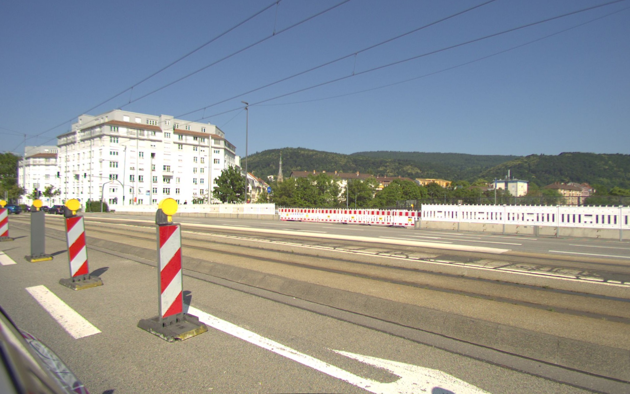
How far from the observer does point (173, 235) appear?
12.5 meters

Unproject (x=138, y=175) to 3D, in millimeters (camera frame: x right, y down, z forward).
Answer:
(-41714, -4890, 79452)

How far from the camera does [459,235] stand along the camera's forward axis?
50.2 feet

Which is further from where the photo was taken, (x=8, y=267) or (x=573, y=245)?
(x=573, y=245)

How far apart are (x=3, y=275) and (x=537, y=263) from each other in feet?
35.5

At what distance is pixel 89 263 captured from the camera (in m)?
7.75

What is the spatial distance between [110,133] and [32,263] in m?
80.5

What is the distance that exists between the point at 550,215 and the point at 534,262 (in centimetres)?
1073

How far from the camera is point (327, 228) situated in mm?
19349

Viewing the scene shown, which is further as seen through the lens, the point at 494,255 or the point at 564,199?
the point at 564,199

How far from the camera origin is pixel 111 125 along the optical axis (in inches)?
2997

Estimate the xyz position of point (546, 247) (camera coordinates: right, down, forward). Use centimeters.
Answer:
(790, 167, 1094)

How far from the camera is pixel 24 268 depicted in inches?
282

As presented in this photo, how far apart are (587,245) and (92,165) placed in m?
92.3

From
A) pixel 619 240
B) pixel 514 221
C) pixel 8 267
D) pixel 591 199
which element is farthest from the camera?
pixel 591 199

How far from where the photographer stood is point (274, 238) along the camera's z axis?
11.5m

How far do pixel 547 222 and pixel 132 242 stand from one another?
17.5 metres

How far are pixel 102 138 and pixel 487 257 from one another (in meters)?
86.8

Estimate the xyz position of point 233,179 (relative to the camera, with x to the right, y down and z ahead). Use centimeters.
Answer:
(-1720, -352, 7354)

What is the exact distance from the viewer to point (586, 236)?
14.4 m

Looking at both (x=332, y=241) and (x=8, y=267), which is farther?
(x=332, y=241)

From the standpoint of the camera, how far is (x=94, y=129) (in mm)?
78230

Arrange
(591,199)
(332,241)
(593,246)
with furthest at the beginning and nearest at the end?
(591,199) > (593,246) > (332,241)
